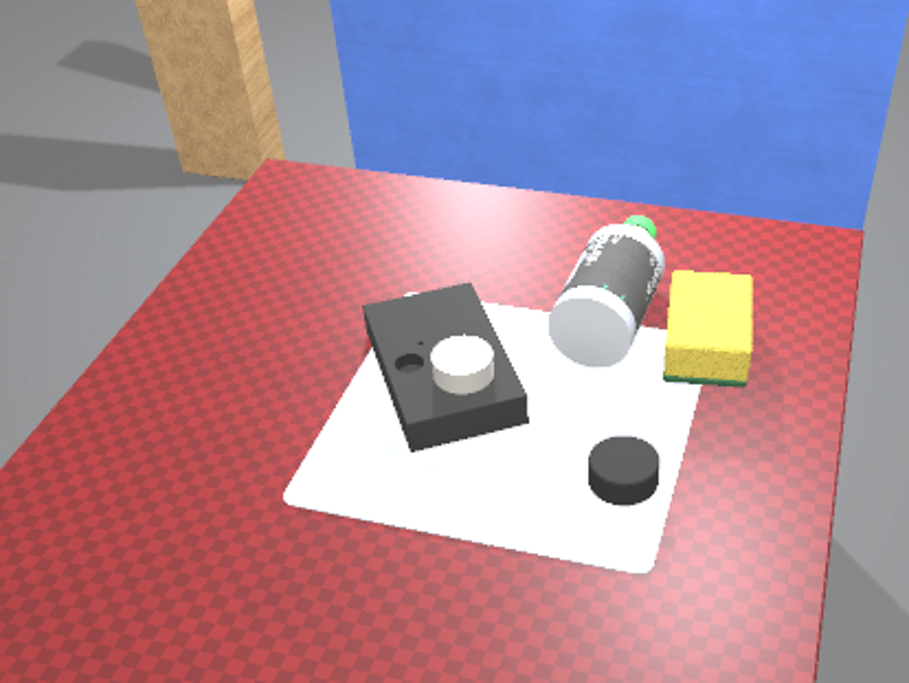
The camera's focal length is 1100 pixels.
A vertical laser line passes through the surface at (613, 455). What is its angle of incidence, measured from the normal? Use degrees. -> 0°
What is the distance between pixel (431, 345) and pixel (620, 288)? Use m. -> 0.154 meters
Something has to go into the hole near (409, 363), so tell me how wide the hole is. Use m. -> 0.023 meters
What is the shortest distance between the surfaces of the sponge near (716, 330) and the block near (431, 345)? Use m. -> 0.115 meters
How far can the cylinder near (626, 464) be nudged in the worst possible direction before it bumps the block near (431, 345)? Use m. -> 0.067 meters
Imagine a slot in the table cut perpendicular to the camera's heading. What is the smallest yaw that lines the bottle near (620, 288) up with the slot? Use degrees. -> 68°
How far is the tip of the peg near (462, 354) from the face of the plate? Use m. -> 0.019 meters
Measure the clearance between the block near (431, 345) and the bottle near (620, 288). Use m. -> 0.039 meters
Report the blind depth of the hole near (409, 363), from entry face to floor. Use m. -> 0.011 meters
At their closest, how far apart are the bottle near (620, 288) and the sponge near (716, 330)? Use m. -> 0.009 meters
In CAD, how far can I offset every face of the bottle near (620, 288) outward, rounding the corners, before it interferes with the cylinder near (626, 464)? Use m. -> 0.092 meters
